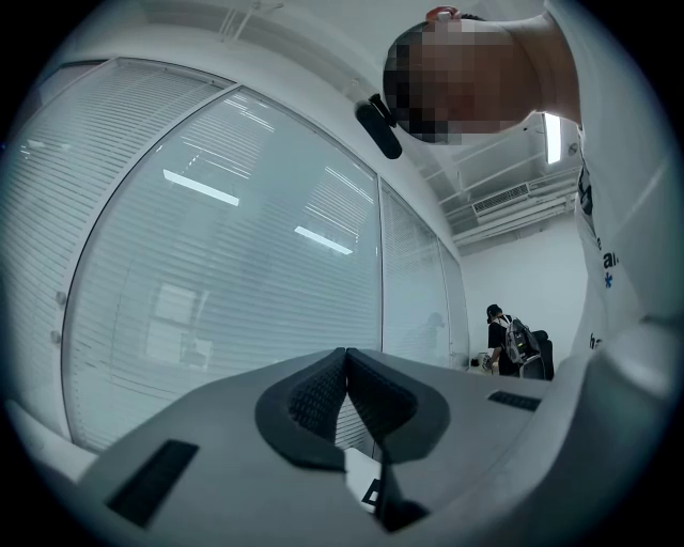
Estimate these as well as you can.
Point column 429, row 239 is at a depth of 1.4m.
Taking point column 419, row 321 as the reference, point column 480, row 227 is farther away by 1.0m.
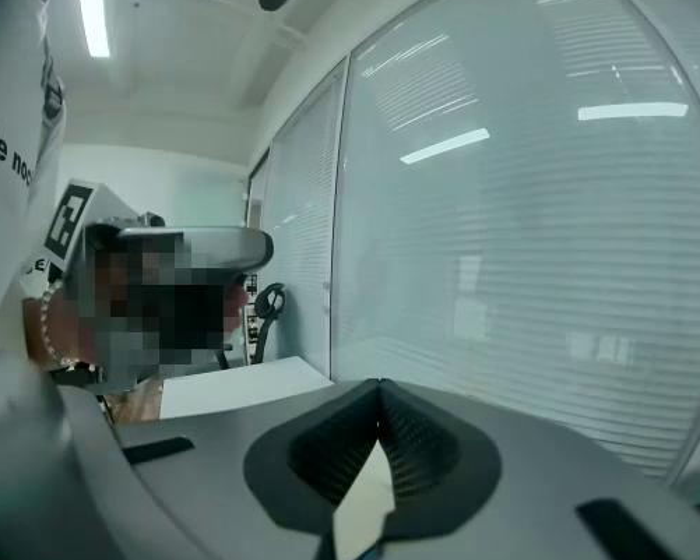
Point column 225, row 383 is at a depth of 0.7m.
Taking point column 417, row 145 as the reference, point column 289, row 166 is farther away by 0.7m.
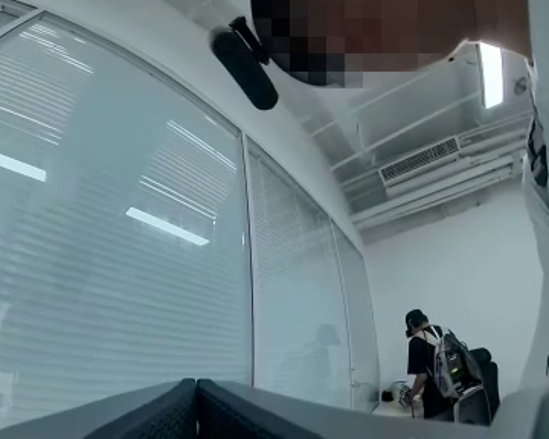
Point column 95, row 384 is at a depth of 0.3m.
Taking point column 179, row 194 as the reference, point column 322, row 145 is farther away by 2.0m.
